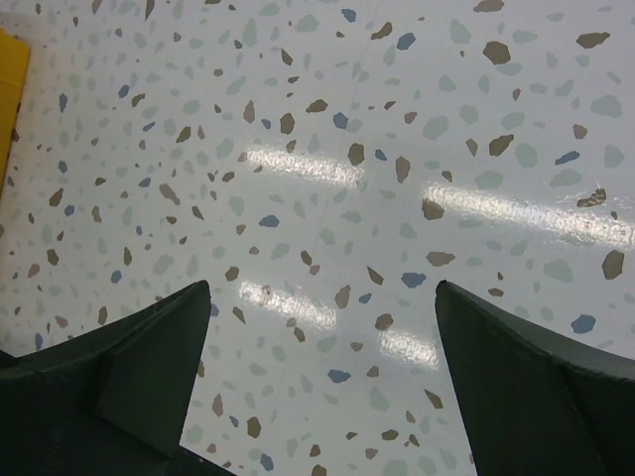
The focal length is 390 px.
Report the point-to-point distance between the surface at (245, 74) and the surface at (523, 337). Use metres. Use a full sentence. The 3D distance between the surface at (245, 74) and the surface at (523, 337) comes to 0.347 meters.
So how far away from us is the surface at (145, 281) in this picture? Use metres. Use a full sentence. The surface at (145, 281) appears at a camera distance of 0.393 meters.
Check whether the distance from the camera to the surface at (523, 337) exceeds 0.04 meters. yes
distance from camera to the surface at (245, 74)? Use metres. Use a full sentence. The surface at (245, 74) is at a depth of 0.361 meters.
